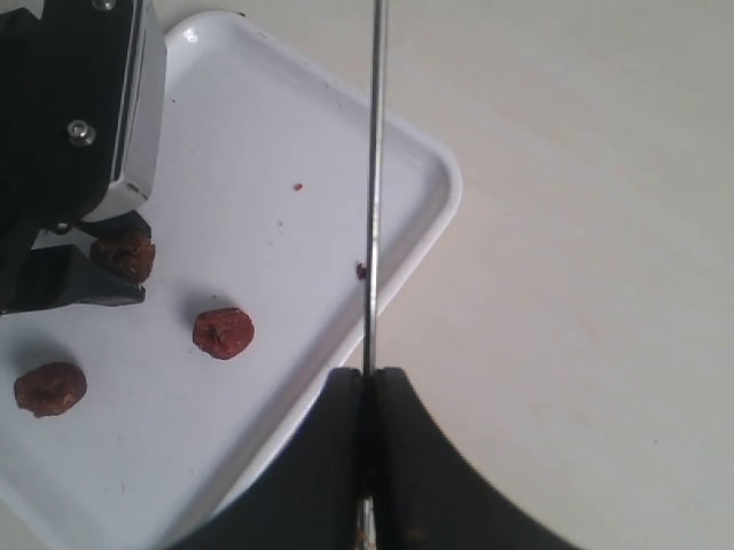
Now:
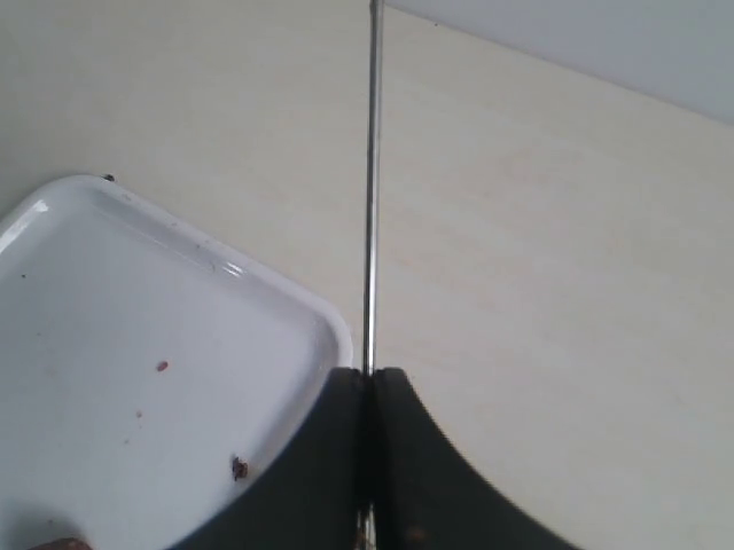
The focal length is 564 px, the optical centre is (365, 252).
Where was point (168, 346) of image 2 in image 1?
[301, 171]
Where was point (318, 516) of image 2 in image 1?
on the gripper
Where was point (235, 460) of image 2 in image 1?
[359, 265]
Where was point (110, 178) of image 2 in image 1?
[243, 15]
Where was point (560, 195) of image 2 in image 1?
[671, 62]
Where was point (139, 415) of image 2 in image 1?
[280, 224]
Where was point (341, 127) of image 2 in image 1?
out of view
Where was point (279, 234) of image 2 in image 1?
[398, 80]
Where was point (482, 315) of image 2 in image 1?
[580, 169]
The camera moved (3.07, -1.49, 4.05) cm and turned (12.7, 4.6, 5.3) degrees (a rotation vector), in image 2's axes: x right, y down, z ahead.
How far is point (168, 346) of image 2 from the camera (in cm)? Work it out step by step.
Same point in image 1: (301, 171)
Lens distortion: small
With the camera's turn undone = (301, 171) rotated by (-12.7, -4.6, -5.3) degrees = (254, 305)
Disparity in x = 254 - 168 = 86 px
Pixels from centre = 254 - 365 = -111 px
Depth = (focal length · move right - pixels from centre · move ahead) / disparity = (564 · 3.07 - (-111) · 4.05) / 86 = (1731.48 - (-449.55)) / 86 = 2181.03 / 86 = 25.4 cm
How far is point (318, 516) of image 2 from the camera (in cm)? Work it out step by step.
Same point in image 1: it moves with the camera, so can't triangulate
Depth by eye ≈ 6.7 cm
